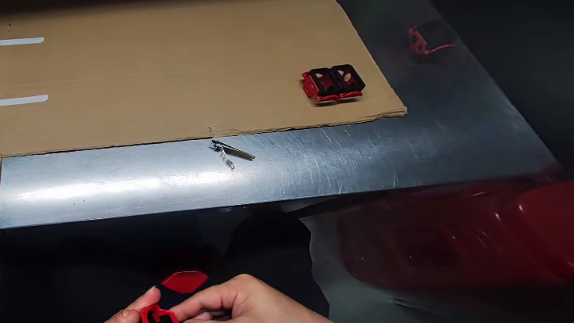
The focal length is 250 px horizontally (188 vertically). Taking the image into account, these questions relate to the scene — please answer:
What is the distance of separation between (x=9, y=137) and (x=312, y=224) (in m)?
1.177

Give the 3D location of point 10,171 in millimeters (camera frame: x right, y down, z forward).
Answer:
(-319, 1, 200)

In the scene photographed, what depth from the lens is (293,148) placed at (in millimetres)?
374

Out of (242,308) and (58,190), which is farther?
(58,190)

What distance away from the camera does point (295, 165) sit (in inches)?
14.21

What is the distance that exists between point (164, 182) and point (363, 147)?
265 mm

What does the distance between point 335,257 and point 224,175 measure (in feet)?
3.518

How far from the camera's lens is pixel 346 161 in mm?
394

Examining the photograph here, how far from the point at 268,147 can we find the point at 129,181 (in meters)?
0.188

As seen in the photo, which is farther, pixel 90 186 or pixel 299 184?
pixel 299 184

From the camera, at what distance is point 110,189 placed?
245 mm

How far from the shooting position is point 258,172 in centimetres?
33.4

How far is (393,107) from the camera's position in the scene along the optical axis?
1.524 feet

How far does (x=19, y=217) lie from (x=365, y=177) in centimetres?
43.2

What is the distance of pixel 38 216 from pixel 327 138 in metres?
0.392

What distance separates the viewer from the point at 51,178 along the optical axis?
22.0 centimetres

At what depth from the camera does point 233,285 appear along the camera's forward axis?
0.631 feet

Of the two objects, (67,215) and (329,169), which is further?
(329,169)

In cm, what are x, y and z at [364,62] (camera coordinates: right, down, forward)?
(9.3, -18.4, 50.1)

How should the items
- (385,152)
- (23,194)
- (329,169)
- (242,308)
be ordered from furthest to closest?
1. (385,152)
2. (329,169)
3. (23,194)
4. (242,308)

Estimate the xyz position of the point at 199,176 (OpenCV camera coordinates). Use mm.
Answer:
(-97, 20, 302)

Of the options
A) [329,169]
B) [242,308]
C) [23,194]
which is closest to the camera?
[242,308]

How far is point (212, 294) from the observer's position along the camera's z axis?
18.2 centimetres
